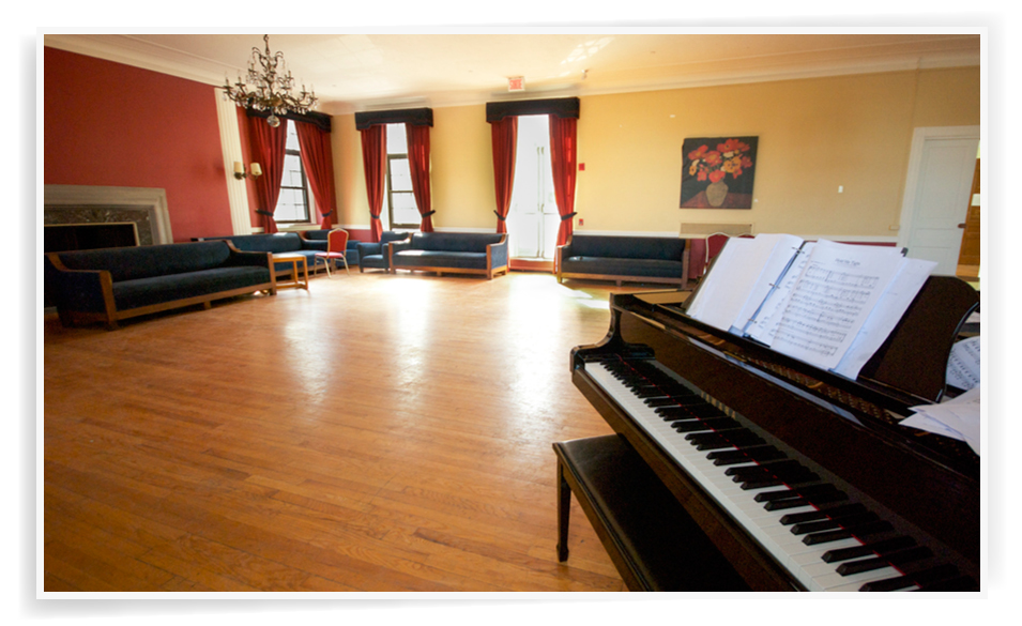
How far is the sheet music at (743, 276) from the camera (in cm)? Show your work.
Opposite edges: (770, 234), (711, 326)
Actual size ≈ 33.9 cm
Size in the image = √((770 − 711)² + (326 − 234)²) = 109 px
Focal length ≈ 450 px
Depth = focal length × actual size ÷ size in the image = 450 × 33.9 ÷ 109 = 140.0 cm
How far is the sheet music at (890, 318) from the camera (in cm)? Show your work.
Opposite edges: (921, 260), (846, 377)
Actual size ≈ 29.0 cm
Size in the image = √((921 − 846)² + (377 − 260)²) = 139 px
Depth = focal length × actual size ÷ size in the image = 450 × 29.0 ÷ 139 = 93.9 cm
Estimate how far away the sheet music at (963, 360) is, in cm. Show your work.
Opposite edges: (963, 339), (963, 391)
Actual size ≈ 10.5 cm
Size in the image = 391 − 339 = 52 px
Depth = focal length × actual size ÷ size in the image = 450 × 10.5 ÷ 52 = 90.9 cm
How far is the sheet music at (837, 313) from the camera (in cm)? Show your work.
Opposite edges: (863, 245), (802, 362)
Actual size ≈ 30.0 cm
Size in the image = √((863 − 802)² + (362 − 245)²) = 132 px
Depth = focal length × actual size ÷ size in the image = 450 × 30.0 ÷ 132 = 102.3 cm
